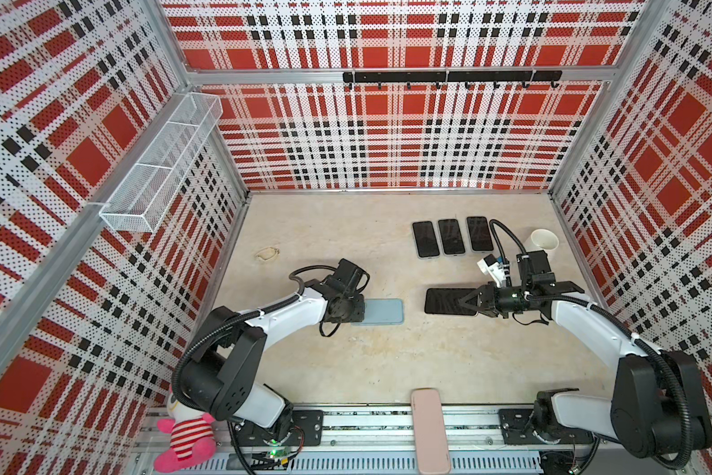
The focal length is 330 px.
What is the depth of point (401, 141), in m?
1.13
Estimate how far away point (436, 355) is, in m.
0.86
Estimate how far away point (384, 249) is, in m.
1.08
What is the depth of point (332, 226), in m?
1.12
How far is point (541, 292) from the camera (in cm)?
64.7
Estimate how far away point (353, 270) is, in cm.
73.3
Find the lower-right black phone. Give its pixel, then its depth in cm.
(451, 232), 117.6 cm
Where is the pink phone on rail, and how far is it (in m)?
(432, 444), 0.711 m
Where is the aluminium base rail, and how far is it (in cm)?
(355, 443), 74.4 cm
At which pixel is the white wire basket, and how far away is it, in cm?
(142, 194), 70.8 cm
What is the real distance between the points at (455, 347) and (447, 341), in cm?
2.6
